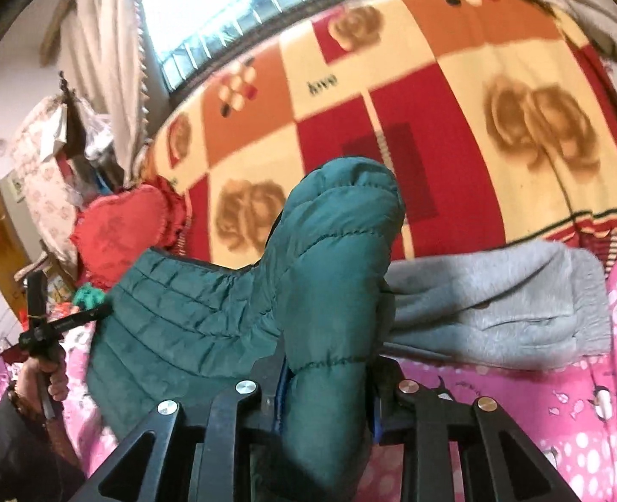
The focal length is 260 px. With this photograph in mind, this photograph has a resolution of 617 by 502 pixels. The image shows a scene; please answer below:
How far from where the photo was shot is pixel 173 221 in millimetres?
685

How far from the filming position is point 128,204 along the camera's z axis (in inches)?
26.38

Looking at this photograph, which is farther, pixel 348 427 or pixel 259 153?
pixel 259 153

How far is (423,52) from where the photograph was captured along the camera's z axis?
28.8 cm

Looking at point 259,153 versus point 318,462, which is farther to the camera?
point 259,153

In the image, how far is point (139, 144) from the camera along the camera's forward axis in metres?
0.767

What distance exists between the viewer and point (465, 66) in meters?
0.259

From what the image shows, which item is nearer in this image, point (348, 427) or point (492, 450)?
point (492, 450)

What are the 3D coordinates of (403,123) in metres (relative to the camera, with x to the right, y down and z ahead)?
(0.134, -0.185, 0.329)

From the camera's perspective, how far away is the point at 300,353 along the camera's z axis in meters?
0.089

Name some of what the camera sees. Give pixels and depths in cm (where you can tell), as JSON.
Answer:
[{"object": "folded grey sweatshirt", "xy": [502, 303], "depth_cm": 23.1}, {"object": "pink penguin-print quilt", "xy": [595, 414]}]

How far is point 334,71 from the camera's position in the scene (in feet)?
1.227

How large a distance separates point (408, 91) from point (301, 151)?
0.202m

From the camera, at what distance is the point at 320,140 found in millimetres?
404

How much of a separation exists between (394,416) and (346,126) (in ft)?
1.310

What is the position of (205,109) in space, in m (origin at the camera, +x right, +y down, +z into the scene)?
(-0.261, -0.358, 0.557)

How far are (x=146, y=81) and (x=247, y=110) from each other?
0.653m

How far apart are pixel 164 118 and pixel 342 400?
1.159m
